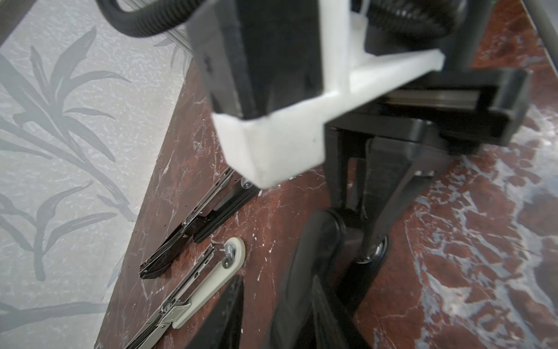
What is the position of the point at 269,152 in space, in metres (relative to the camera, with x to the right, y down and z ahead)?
(-0.002, -0.005, 0.055)

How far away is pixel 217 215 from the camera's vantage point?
279 millimetres

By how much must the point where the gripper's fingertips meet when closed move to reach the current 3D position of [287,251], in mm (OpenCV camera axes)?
(10, 22, 102)

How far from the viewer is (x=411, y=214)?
14.0 centimetres

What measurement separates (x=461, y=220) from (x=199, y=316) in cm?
28.7

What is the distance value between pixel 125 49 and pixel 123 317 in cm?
68.4

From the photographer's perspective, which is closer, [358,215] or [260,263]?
[358,215]

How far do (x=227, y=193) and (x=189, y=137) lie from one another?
0.902ft

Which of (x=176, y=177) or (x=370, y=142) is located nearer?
(x=370, y=142)

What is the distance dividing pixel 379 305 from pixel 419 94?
128 millimetres

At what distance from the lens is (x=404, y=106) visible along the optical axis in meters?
0.094

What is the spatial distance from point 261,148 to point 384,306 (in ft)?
0.471

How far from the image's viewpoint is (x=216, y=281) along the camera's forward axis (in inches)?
9.34

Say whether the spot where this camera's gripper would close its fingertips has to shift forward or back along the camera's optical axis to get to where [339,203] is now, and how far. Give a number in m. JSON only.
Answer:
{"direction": "forward", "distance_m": 0.036}

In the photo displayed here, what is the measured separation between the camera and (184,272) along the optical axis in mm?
305

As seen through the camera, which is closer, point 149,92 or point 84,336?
point 84,336

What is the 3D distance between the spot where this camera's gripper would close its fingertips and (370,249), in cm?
7.1

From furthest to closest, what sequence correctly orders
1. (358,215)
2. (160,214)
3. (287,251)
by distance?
(160,214), (287,251), (358,215)

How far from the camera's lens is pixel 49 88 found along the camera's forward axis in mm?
473

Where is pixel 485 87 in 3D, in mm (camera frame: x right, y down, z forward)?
(74, -29, 70)

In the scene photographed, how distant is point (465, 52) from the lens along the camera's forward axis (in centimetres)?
9.1

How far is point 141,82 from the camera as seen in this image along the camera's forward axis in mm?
628

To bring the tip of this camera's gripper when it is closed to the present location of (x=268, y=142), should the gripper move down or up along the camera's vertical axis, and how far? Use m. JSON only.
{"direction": "up", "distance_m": 0.059}

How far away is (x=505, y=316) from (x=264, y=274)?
0.171m

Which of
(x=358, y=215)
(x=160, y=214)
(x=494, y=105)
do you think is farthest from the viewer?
(x=160, y=214)

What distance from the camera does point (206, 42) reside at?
0.161 feet

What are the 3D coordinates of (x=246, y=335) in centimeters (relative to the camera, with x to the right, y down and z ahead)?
(-3.2, 15.1, 19.6)
